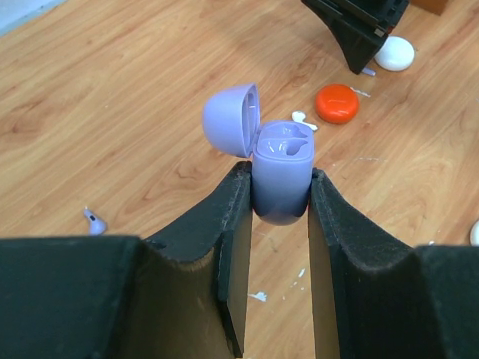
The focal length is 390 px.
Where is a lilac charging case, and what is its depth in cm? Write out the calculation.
Pixel: (281, 144)
Opposite edges: (229, 88), (306, 206)
Apparent size = sqrt((306 - 229)**2 + (206 - 88)**2) = 141 px
True size ~ 4.7 cm
Depth = focal length * true size / apparent size = 390 * 4.7 / 141 = 13.0 cm
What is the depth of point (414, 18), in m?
0.54
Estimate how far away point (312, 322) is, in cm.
33.0
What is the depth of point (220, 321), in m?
0.07
